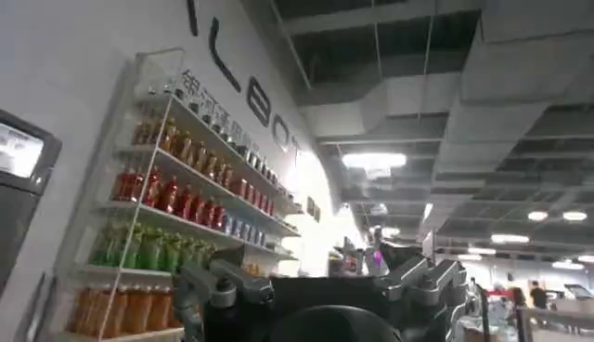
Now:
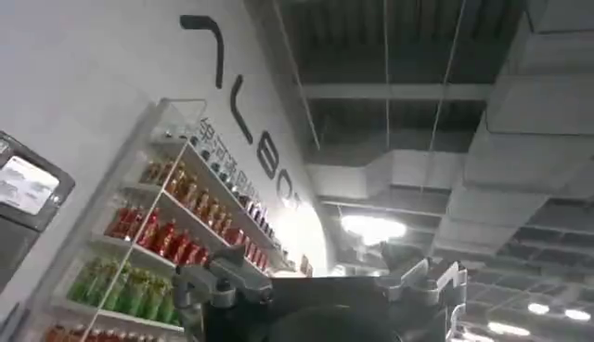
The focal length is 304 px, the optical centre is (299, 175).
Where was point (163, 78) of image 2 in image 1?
[133, 30]
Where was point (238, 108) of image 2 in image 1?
[220, 54]
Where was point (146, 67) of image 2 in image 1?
[111, 20]
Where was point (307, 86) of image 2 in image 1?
[289, 22]
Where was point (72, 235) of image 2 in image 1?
[79, 204]
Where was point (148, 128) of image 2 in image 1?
[130, 87]
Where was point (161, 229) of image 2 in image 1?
[164, 187]
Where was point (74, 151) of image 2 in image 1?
[58, 120]
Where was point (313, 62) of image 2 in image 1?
out of view
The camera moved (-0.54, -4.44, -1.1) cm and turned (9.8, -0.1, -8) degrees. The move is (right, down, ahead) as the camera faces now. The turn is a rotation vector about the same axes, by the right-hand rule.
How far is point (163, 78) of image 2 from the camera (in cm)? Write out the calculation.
Same point in image 1: (133, 30)
Lens distortion: small
Corrected for the turn = (133, 30) rotated by (-9.8, 0.1, 8) degrees = (162, 70)
Parallax in y = 70 - 78 = -8 px, too small to triangulate
Depth ≈ 169.4 cm
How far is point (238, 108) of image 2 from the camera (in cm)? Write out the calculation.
Same point in image 1: (220, 54)
Lens distortion: small
Corrected for the turn = (220, 54) rotated by (-9.8, 0.1, 8) degrees = (238, 102)
Parallax in y = 102 - 108 = -6 px, too small to triangulate
Depth ≈ 243.3 cm
